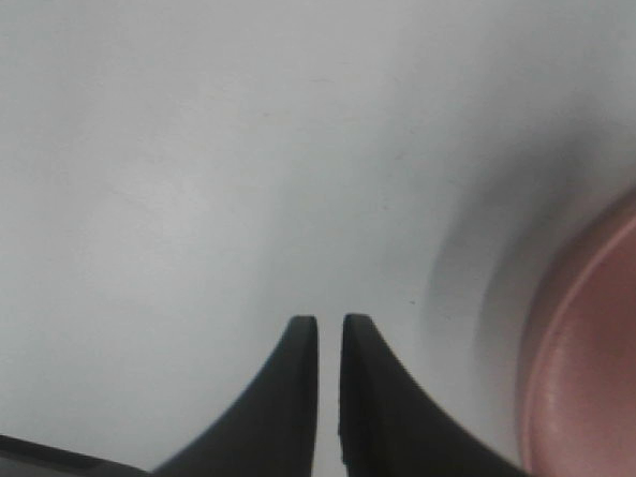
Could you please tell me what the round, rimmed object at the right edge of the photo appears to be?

A pink plate or bowl

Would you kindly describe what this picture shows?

Two dark gripper fingers reach in from the bottom over a plain, pale grey surface, with part of a round pinkish dish visible at the right edge.

What distance is there between the spot at (276,105) and the pink plate located at (605,355)?

6.9 in

